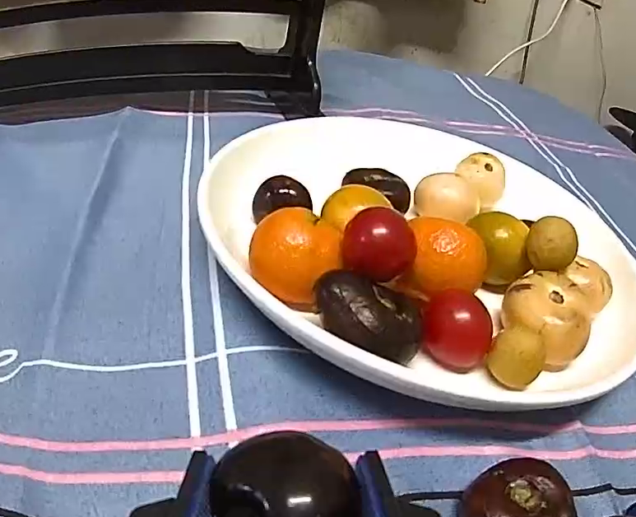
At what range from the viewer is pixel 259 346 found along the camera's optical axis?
20.5 cm

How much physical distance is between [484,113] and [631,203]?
0.17 metres

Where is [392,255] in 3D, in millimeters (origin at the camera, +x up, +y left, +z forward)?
(1, -29, 200)

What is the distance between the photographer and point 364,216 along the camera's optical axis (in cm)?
20.3

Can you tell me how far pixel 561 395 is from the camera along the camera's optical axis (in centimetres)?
16.6

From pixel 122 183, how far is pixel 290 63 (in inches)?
7.28

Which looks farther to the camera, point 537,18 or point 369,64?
point 537,18

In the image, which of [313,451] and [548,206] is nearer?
[313,451]

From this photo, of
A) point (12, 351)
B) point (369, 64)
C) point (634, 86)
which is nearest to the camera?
point (12, 351)

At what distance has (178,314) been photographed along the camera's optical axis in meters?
0.21

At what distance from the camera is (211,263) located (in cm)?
24.5

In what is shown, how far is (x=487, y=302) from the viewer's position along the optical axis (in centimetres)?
25.1

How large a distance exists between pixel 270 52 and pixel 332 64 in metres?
0.16

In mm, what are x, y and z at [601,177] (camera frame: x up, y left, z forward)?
(85, -267, 422)

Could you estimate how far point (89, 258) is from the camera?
235mm

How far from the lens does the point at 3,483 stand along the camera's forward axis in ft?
0.44

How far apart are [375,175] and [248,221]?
0.08 metres

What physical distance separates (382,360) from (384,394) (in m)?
0.04

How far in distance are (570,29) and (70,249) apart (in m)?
1.27

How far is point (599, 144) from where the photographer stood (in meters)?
0.50

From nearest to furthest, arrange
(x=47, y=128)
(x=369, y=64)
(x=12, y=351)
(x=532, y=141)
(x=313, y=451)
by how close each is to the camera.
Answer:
(x=313, y=451), (x=12, y=351), (x=47, y=128), (x=532, y=141), (x=369, y=64)

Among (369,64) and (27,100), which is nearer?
(27,100)

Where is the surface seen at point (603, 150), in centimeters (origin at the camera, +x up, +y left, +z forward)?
(12.7, -30.8, 47.9)
